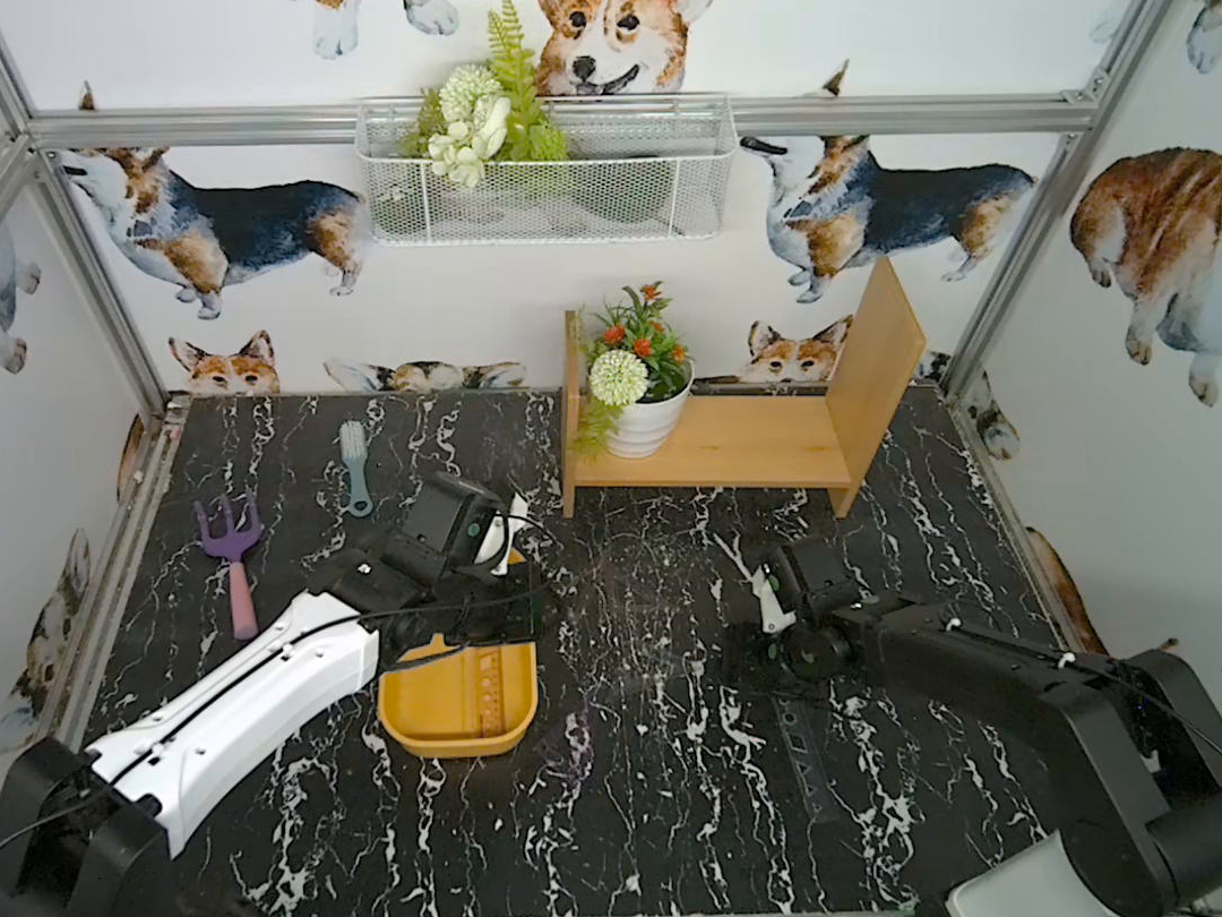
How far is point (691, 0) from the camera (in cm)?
87.4
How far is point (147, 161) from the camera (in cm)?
98.6
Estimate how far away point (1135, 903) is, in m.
0.461
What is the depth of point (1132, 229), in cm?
93.6
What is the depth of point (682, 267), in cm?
112.8
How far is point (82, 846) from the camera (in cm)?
47.6
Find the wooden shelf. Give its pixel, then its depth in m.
(723, 440), 1.079 m
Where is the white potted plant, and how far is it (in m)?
(646, 425), 0.988 m
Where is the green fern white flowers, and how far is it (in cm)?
(480, 117), 80.2 cm
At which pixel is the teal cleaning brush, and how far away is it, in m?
(353, 437), 1.179 m
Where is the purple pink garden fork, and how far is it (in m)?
(233, 538), 1.081 m
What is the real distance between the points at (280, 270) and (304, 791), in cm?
64.5
